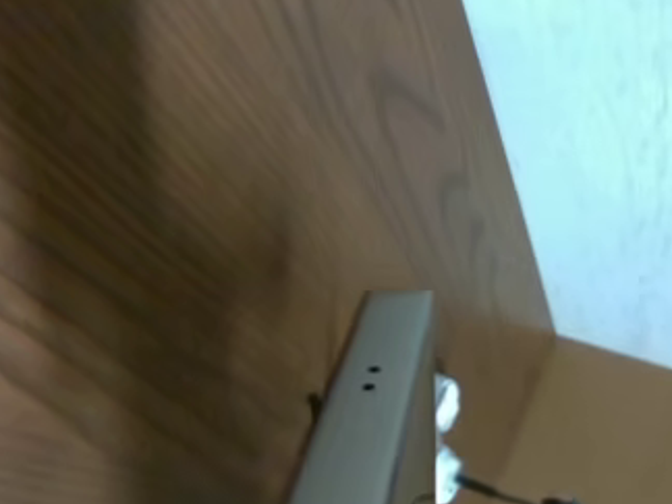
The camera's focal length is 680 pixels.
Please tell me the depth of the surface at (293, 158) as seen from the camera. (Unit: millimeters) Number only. 365
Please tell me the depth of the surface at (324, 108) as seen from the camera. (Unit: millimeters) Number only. 376
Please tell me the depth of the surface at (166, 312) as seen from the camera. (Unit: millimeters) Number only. 318
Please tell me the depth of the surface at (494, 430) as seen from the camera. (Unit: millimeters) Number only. 845
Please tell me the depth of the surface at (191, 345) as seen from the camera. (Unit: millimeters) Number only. 337
